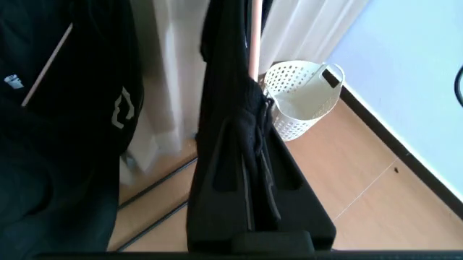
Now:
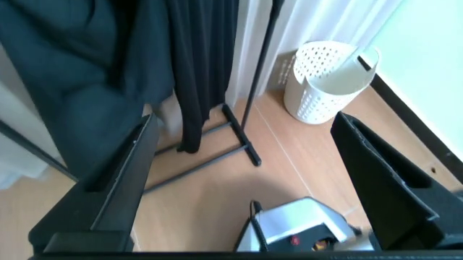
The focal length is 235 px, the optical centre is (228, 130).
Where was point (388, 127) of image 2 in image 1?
[354, 133]
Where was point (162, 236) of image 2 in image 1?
out of view
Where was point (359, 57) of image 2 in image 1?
[325, 71]
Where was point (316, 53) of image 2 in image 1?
[283, 71]
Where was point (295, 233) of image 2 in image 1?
out of view
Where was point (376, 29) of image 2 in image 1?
[336, 42]
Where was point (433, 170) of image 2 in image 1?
[396, 170]
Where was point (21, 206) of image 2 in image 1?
out of view
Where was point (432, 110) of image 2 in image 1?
[392, 116]
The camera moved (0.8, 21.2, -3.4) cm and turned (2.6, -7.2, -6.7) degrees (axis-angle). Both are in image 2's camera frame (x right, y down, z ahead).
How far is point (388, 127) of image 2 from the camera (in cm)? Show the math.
Match in image 1: (354, 133)
Lens distortion: small
With the camera's turn undone = (354, 133) rotated by (-2.6, 7.2, 6.7) degrees = (393, 162)
Shift in y = 162 - 127 = 35 px
Pixels from centre = 162 - 130 = 32 px
Depth = (focal length * move down - pixels from centre * move ahead) / shift = (235 * 21.2 - 32 * (-3.4)) / 35 = (4982 - (-108.8)) / 35 = 5090.8 / 35 = 145.5 cm
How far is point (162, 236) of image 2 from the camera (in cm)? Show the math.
Match in image 1: out of view, so can't triangulate
Depth ≈ 100.2 cm
